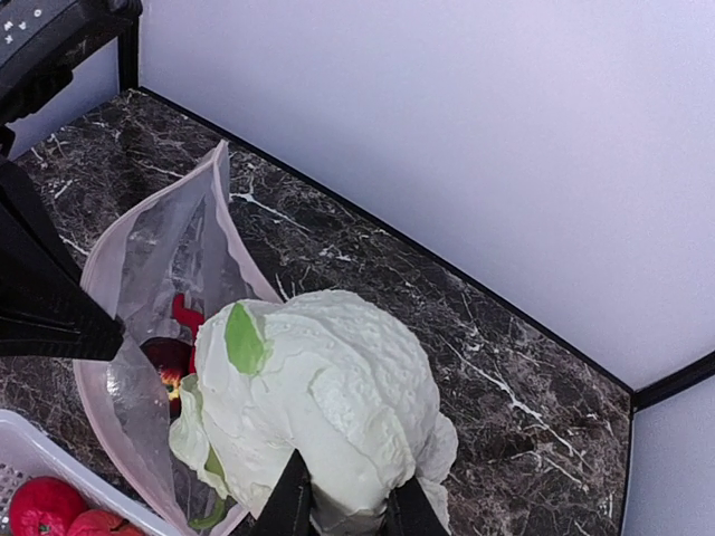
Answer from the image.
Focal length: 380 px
Operator: distance from camera to the point at (617, 487), in cm? Round it. Digits only.
Robot: 43
Operator: What depth does the camera see the point at (504, 427) at, in cm? Round it. Digits only.
Robot: 44
Operator: For the log: distance between the point at (617, 487) and the point at (554, 470), in cm? Round it. Digits only.
Robot: 16
Operator: How far away does the point at (369, 32) sit from the point where this was shot, in cm? Round it. Digits only.
Robot: 41
Operator: How distant is the point at (593, 478) from the point at (504, 427), in cm? Round it. Digits only.
Robot: 20
Operator: What's the distance from my viewpoint to the point at (568, 446), in cm? Round it. Digits only.
Robot: 45
Operator: Give an estimate of the distance between the point at (421, 55) and the point at (369, 32). [cm] Round it. Digits only.
Robot: 7
Operator: how far away is the point at (554, 470) from the camera in this shot
[cm] Round it. Digits only.
Robot: 42
